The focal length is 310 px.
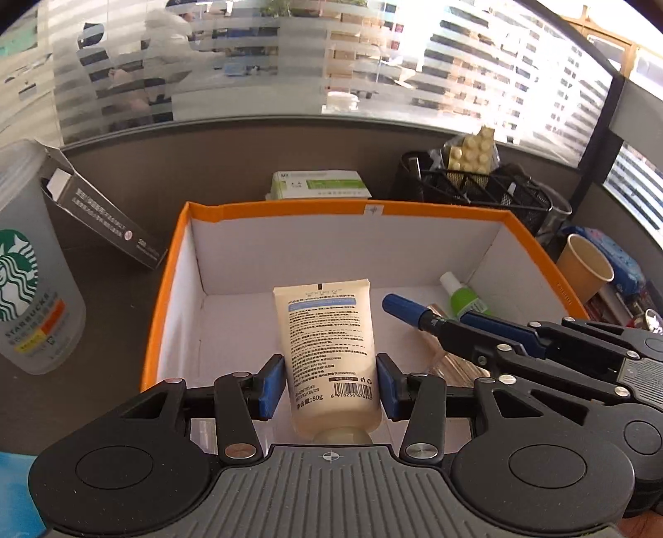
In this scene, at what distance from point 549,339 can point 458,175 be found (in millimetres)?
244

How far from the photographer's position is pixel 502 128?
1.092 feet

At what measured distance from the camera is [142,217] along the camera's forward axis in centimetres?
30.3

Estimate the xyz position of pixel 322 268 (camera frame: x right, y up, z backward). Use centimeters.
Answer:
(-0.9, 1.6, -27.3)

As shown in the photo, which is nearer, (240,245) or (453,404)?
(453,404)

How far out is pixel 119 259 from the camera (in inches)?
11.57

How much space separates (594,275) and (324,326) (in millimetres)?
308

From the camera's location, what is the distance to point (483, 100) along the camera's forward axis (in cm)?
29.9

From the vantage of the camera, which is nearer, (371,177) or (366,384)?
(366,384)

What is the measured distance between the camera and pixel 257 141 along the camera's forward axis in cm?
28.4

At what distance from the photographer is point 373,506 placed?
4.4cm

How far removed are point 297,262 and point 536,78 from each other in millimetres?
398

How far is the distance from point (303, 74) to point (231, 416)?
0.296m

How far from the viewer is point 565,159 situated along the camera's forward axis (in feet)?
1.285

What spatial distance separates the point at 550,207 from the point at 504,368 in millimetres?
302

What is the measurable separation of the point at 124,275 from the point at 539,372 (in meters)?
0.361

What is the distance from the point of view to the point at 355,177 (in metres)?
0.326

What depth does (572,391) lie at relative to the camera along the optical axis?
0.089 m

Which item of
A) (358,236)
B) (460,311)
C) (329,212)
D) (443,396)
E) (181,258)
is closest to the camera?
(443,396)

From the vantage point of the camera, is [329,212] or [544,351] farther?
[329,212]

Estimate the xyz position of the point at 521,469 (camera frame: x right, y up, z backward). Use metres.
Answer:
(0.039, -0.038, -0.046)

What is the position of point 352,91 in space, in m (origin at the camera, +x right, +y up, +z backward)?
(0.021, 0.200, -0.272)

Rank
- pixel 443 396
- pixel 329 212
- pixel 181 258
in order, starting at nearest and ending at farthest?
pixel 443 396 < pixel 181 258 < pixel 329 212
